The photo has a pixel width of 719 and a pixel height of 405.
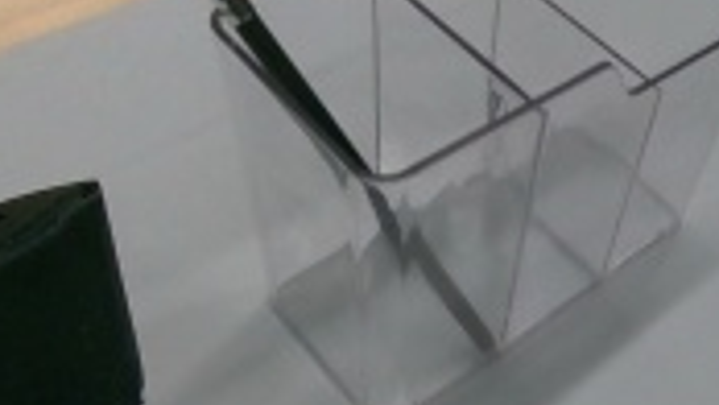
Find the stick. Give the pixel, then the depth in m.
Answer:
(249, 22), 0.199 m

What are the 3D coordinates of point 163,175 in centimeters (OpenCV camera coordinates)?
(-6.1, -0.8, 30.8)

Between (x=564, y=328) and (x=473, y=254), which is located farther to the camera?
(x=564, y=328)

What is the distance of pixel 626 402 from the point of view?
24.5 centimetres

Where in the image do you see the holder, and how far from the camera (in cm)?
(683, 113), 22.6 cm

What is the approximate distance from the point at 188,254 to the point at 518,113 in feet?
0.464

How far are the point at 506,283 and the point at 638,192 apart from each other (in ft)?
0.158

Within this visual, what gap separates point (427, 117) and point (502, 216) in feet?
0.156

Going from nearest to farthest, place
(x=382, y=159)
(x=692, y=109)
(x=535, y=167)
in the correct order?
(x=535, y=167), (x=692, y=109), (x=382, y=159)

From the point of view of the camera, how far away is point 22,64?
1.131 ft

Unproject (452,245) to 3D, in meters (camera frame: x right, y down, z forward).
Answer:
(0.021, 0.009, 0.196)

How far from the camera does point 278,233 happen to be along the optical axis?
232mm

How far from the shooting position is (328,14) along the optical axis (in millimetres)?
217

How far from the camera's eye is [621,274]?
0.276 metres

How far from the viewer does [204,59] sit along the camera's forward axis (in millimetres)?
345

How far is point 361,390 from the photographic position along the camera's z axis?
0.236 meters

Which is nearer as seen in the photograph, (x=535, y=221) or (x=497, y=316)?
(x=535, y=221)

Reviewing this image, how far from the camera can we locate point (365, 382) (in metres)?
0.230

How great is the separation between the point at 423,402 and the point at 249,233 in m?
0.080
